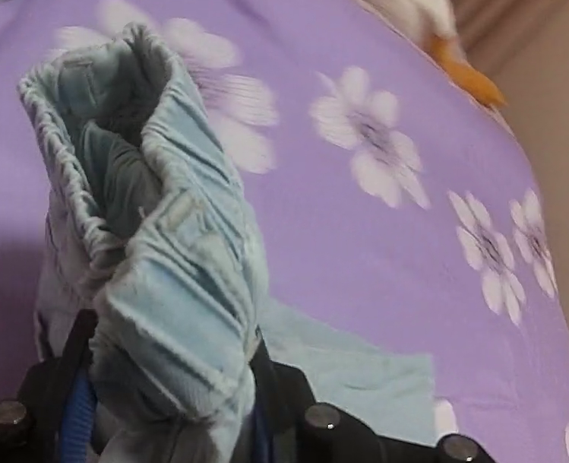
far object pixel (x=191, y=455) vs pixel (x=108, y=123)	Pixel (x=108, y=123)
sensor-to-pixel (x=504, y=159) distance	38.1 inches
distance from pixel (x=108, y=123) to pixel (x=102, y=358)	2.6 inches
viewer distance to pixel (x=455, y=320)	21.5 inches
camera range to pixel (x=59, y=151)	4.1 inches
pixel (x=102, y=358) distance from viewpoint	3.5 inches
